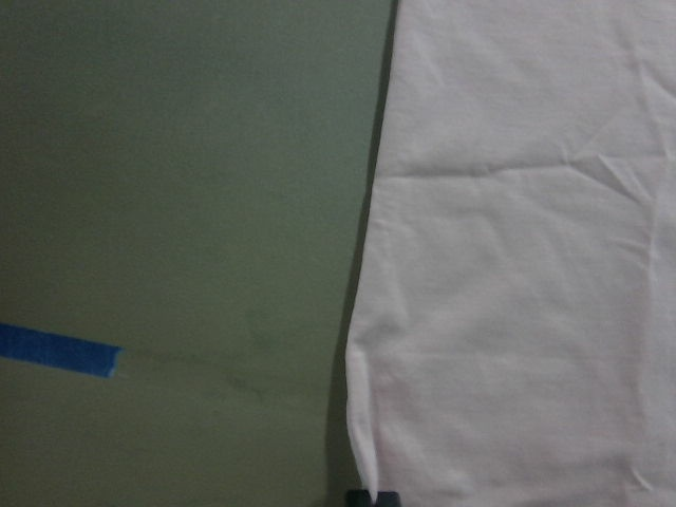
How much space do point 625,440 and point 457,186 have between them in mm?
123

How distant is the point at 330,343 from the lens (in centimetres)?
18.6

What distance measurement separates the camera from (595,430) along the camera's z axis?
0.197 meters

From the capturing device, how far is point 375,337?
0.187 metres

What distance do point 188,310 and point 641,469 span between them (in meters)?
0.190

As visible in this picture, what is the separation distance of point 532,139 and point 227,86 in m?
0.124

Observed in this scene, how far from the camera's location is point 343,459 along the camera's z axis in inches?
7.30

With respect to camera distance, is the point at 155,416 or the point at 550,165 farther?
the point at 550,165

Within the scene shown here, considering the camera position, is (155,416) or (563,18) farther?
(563,18)

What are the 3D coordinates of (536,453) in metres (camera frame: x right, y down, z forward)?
(0.077, 0.077, 0.192)

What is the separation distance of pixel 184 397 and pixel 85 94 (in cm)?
11.6

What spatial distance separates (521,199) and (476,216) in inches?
0.82

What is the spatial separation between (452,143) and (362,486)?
136 millimetres

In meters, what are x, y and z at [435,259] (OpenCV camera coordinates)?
(0.038, 0.001, 0.193)

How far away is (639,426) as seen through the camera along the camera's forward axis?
198 mm

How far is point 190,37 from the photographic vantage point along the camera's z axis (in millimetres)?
185

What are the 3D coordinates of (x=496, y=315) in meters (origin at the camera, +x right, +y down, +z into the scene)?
(0.063, 0.023, 0.195)

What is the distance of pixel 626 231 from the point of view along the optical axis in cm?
20.5

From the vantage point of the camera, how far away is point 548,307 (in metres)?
0.199

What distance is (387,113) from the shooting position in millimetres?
192
